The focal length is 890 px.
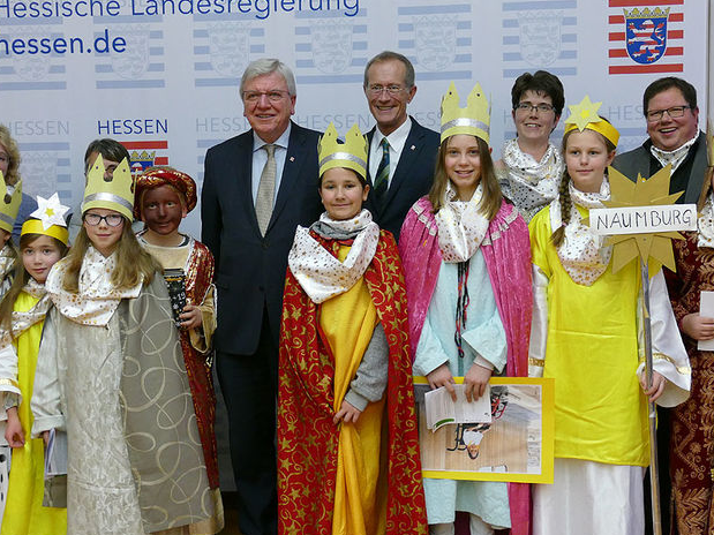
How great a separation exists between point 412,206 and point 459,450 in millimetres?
877

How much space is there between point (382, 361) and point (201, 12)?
2.05 m

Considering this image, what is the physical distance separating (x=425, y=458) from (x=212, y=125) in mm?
1927

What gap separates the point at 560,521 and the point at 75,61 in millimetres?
2902

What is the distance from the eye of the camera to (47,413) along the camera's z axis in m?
2.96

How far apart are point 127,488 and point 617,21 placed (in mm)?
2863

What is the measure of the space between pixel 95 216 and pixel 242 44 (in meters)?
1.48

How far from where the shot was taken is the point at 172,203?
3244 mm

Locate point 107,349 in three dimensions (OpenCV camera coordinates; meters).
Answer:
(-0.83, 0.28, 2.93)

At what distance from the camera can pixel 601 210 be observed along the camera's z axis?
287 cm

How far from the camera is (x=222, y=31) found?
4103mm

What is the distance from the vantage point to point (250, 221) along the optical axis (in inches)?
132

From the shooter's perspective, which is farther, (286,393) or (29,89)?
(29,89)

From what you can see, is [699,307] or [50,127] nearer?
[699,307]

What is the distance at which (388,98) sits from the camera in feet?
11.4

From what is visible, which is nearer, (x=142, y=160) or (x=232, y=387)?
(x=232, y=387)

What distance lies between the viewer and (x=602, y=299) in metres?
3.02

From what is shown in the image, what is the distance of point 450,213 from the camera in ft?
9.90

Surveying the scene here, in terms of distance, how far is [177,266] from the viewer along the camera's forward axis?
320cm

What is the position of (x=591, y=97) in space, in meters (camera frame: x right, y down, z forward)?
(1.05, -0.76, 4.08)

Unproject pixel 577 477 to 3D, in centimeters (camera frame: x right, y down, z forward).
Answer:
(76, 73, 309)
